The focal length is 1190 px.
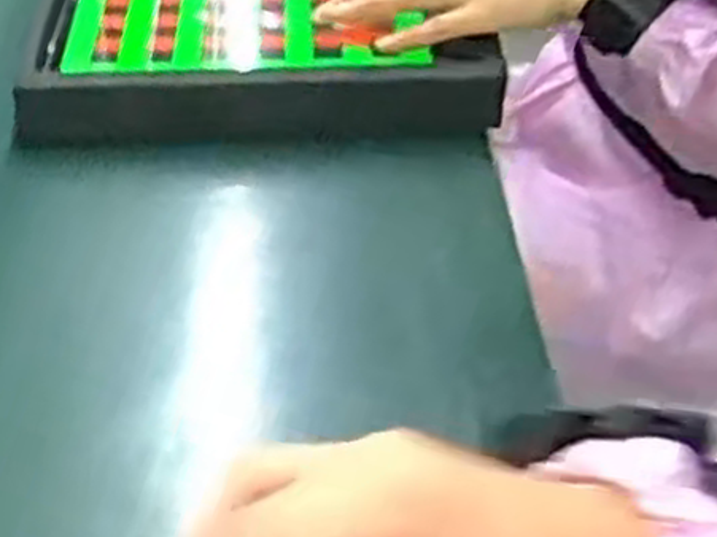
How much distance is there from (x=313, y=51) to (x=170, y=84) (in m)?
0.102

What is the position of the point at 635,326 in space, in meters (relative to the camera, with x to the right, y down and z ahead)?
(0.183, 0.040, 0.869)

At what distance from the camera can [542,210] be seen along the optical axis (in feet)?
2.967

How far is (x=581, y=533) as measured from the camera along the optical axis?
0.318 m

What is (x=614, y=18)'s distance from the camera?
71.9 centimetres

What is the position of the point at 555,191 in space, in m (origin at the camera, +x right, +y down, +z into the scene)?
(0.135, -0.055, 0.895)

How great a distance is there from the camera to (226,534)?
0.305m

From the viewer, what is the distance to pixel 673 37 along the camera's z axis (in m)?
0.681

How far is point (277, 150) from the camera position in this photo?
70.7 centimetres

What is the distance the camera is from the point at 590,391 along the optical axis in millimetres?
903

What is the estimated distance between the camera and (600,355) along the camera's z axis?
0.886 m

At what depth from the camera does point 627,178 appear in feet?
2.822

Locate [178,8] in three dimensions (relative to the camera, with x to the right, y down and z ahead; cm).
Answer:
(-12.0, -17.3, 78.4)
